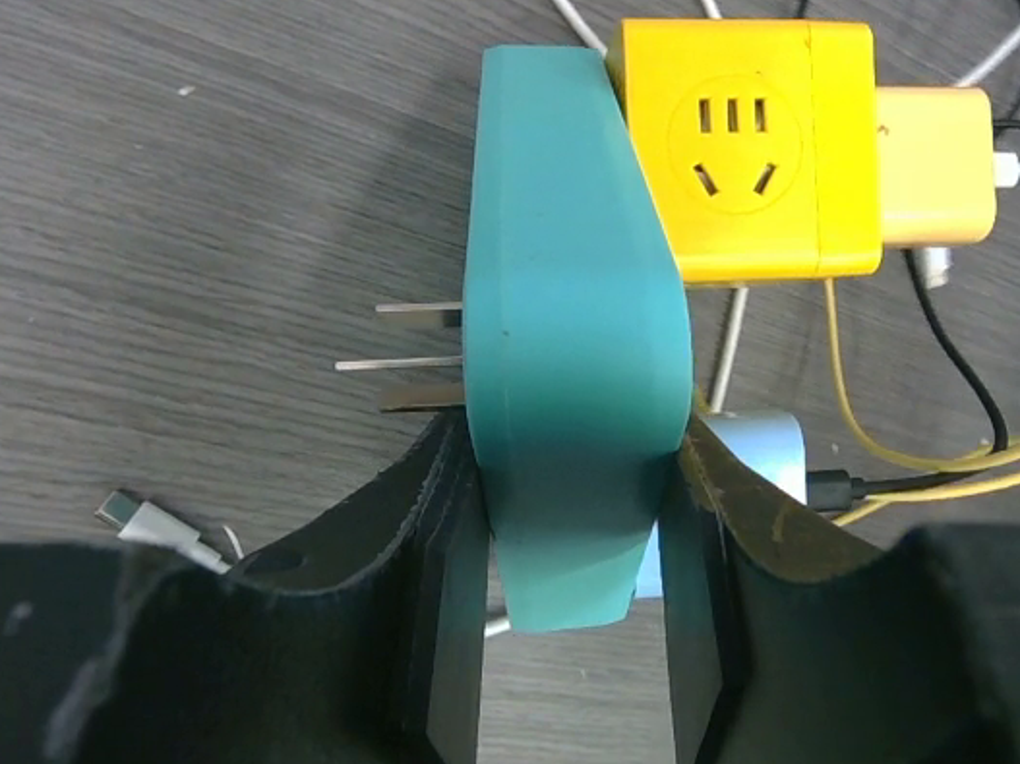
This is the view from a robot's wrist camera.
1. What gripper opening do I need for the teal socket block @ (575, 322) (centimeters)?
3.2 centimeters
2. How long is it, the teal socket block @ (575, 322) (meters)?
0.134 meters
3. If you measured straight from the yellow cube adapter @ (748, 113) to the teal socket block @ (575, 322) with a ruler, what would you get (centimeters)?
8.3 centimeters
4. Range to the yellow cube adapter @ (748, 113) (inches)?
6.5 inches
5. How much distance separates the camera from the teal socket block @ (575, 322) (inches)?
4.3 inches
